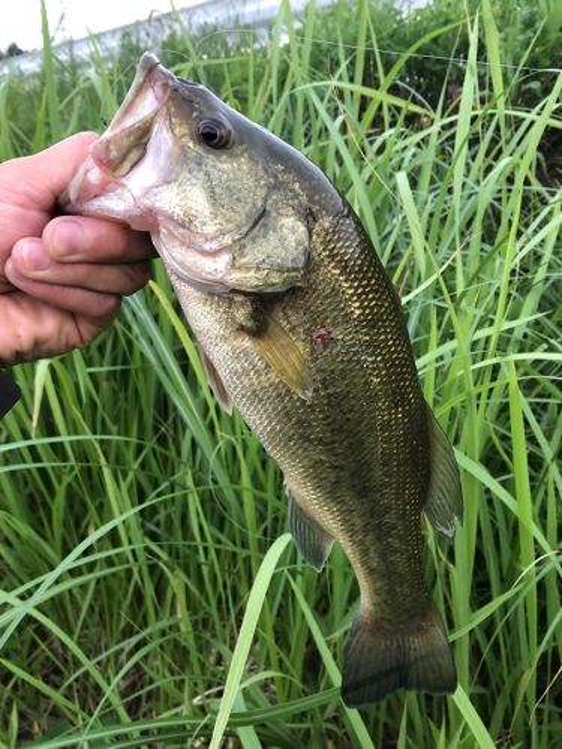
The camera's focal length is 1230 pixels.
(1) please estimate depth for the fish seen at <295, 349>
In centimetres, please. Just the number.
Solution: 56.8
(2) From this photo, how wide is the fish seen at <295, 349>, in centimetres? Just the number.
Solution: 9.6
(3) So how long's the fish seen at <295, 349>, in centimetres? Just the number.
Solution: 33.0
